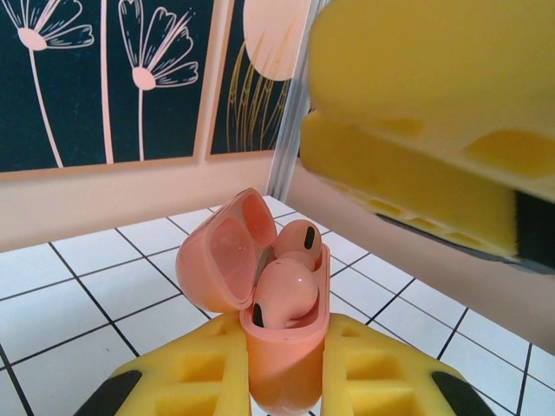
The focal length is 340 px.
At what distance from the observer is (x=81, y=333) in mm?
380

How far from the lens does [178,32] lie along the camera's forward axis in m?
0.539

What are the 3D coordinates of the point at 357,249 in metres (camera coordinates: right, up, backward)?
(0.172, -0.082, -0.720)

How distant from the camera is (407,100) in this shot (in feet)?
0.127

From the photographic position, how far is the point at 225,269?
8.4 cm

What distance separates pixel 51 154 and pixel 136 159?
130 millimetres

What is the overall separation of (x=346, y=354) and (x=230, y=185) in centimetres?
73.0

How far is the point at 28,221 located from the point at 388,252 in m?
0.662

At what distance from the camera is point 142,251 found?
0.541m

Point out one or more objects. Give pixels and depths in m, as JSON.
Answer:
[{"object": "salmon-pink charging case", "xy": [286, 346], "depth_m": 0.073}]

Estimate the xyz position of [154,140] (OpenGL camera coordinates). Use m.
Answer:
(-0.208, 0.119, -0.589)

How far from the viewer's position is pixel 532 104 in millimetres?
31

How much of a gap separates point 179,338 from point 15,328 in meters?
0.402

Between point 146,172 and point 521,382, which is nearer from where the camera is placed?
point 521,382

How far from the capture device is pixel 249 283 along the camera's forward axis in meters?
0.087

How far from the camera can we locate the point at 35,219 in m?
0.492

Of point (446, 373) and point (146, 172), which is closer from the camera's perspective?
point (446, 373)

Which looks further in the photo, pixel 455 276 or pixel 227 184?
pixel 227 184
